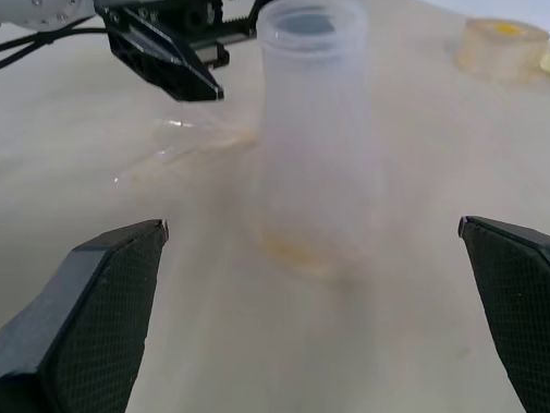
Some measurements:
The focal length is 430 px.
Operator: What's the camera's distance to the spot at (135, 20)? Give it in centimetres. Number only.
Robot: 22
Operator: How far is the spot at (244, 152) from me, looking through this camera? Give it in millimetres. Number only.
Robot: 343
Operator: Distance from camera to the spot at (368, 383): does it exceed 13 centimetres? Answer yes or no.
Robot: yes
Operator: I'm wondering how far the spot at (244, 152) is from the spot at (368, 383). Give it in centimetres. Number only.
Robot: 21
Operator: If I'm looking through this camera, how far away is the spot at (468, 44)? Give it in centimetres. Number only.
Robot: 51
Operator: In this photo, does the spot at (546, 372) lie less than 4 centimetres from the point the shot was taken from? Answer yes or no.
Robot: no
